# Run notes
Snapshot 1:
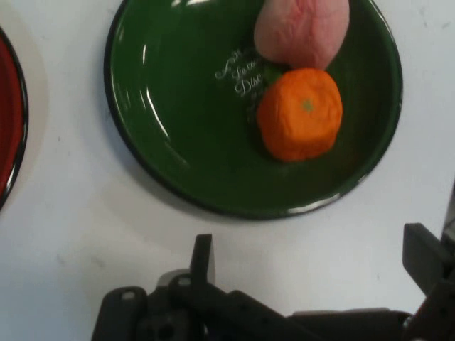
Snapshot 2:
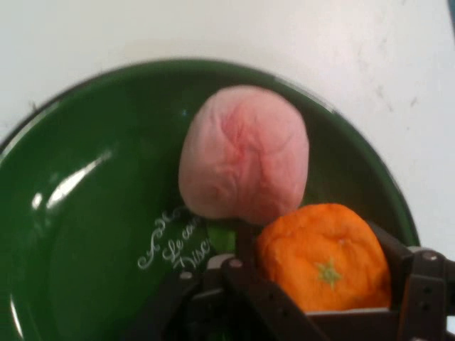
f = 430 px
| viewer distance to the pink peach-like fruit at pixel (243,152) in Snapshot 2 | 19.5 cm |
